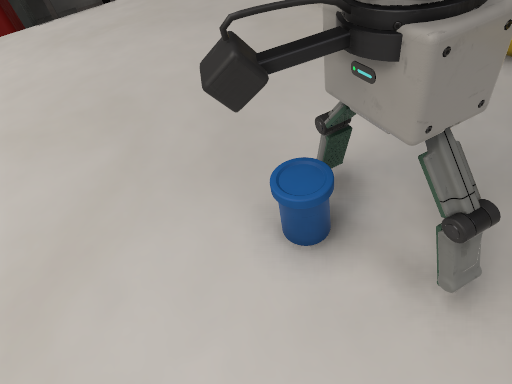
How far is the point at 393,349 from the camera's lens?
0.21m

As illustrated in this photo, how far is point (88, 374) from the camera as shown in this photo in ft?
0.77

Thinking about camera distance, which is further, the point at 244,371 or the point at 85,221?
the point at 85,221

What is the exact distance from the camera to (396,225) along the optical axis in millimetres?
279

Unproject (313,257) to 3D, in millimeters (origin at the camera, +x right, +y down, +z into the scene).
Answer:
(47, 53, 271)

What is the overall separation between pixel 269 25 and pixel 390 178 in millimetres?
472

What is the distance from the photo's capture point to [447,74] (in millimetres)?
144

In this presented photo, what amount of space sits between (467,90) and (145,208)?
11.49 inches

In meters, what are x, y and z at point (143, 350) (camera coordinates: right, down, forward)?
(-0.081, 0.114, 0.240)

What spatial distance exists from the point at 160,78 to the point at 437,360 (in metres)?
0.54

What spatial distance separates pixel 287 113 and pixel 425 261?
0.25 meters

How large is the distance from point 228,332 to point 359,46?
19.9 cm

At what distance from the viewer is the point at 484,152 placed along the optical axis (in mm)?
320

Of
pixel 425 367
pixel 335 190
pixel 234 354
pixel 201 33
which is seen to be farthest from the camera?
pixel 201 33

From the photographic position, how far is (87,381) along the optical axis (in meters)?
0.23

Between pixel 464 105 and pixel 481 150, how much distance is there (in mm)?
198

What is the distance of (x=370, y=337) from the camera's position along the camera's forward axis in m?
0.22

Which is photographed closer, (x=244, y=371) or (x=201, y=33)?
(x=244, y=371)

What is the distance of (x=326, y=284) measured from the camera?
0.25 m

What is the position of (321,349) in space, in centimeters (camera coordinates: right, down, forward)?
(4.3, 10.4, 22.0)

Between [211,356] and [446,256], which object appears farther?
[211,356]

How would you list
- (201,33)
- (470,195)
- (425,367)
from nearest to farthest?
(470,195)
(425,367)
(201,33)

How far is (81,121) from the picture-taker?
0.51 metres
